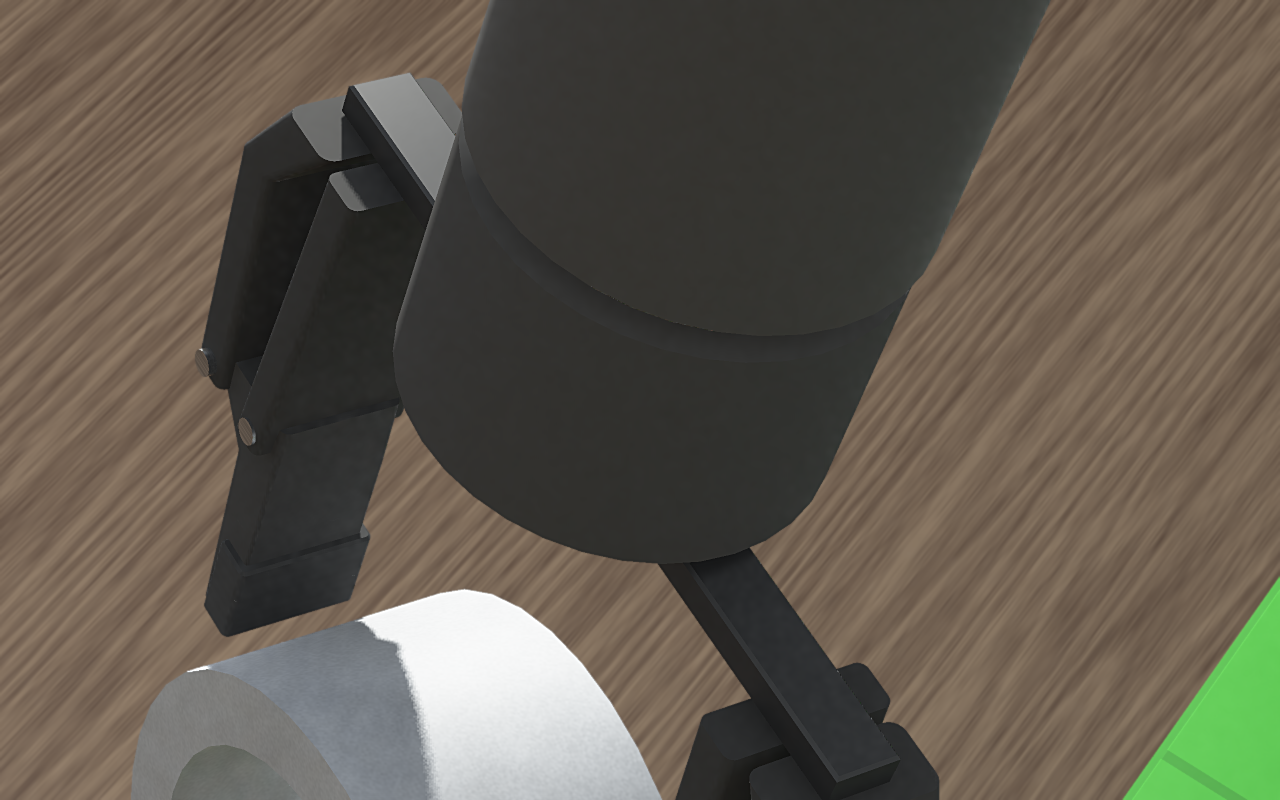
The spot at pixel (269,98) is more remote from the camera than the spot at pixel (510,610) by 121.2 centimeters.
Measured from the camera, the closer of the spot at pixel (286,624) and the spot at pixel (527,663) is the spot at pixel (527,663).
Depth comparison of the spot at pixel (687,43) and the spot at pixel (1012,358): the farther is the spot at pixel (1012,358).
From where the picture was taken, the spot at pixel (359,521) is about 61.5 centimeters away.
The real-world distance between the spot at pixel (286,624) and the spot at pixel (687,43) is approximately 122.2 centimeters.
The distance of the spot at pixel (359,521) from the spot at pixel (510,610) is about 3.0 centimeters.
